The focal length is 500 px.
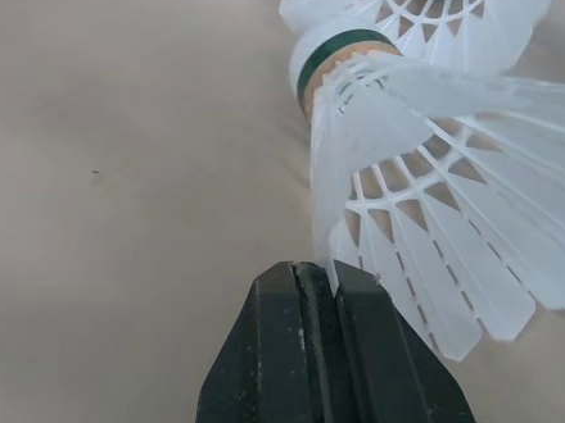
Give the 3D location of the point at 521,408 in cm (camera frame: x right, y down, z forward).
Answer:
(4.8, 4.0, 10.1)

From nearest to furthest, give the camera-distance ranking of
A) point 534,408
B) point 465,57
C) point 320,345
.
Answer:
1. point 320,345
2. point 534,408
3. point 465,57

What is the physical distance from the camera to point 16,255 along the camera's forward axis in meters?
0.106

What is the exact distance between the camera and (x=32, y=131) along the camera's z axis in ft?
0.417

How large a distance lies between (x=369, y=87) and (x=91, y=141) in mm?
71

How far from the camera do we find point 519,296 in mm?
117

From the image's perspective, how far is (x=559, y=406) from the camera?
0.101 m

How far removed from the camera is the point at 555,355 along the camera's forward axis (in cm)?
10.8

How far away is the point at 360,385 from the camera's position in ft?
0.199

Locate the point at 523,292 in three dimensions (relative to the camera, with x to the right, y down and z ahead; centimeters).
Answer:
(5.6, 1.9, 11.8)

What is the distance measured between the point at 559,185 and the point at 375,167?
1.76 inches

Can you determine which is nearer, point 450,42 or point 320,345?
point 320,345

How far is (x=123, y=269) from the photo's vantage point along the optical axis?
4.18 inches

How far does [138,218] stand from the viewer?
4.52 inches

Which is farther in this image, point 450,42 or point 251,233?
point 450,42

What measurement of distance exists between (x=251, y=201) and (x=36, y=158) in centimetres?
5.4
